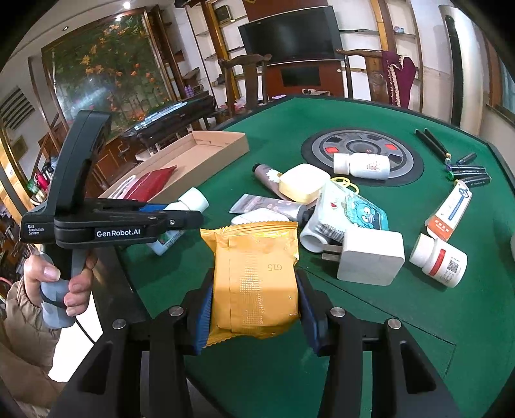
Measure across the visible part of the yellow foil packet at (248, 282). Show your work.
Physical span ~ 4.4 cm
Edges: (213, 285), (296, 280)
Span in pixels = sqrt((296 - 213)**2 + (285 - 280)**2) = 83 px
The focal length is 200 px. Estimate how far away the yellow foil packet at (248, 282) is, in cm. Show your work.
Distance from the camera = focal length * physical span / span in pixels = 200 * 4.4 / 83 = 10.6 cm
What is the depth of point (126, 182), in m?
0.37
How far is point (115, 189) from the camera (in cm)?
36.5
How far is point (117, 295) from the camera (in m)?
0.19
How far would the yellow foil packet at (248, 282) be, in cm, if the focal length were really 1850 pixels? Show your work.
Distance from the camera = focal length * physical span / span in pixels = 1850 * 4.4 / 83 = 98.1 cm
